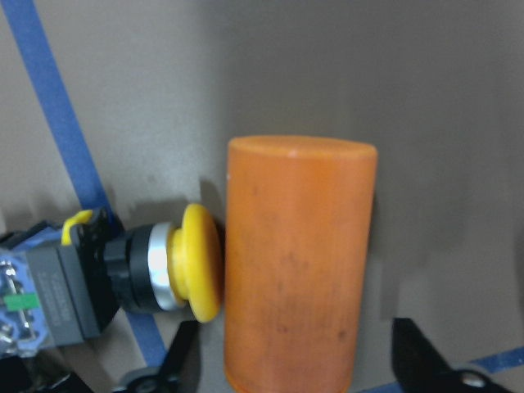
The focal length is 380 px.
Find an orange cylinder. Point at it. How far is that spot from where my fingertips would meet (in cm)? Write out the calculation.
Where the fingertips would meet: pixel (293, 334), depth: about 16.0 cm
Orange cylinder: pixel (300, 190), depth: about 10.3 cm
Forward = object depth - fingertip depth = 10.3 - 16.0 = -5.7 cm
Right of the fingertips: about -0.2 cm
Down from the fingertips: about -6.0 cm
Distance = sqrt(forward^2 + right^2 + down^2) = sqrt((-5.7)^2 + (-0.2)^2 + (-6.0)^2) = 8.3 cm
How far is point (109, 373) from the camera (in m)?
0.161
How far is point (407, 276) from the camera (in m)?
0.161
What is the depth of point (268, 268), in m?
0.110
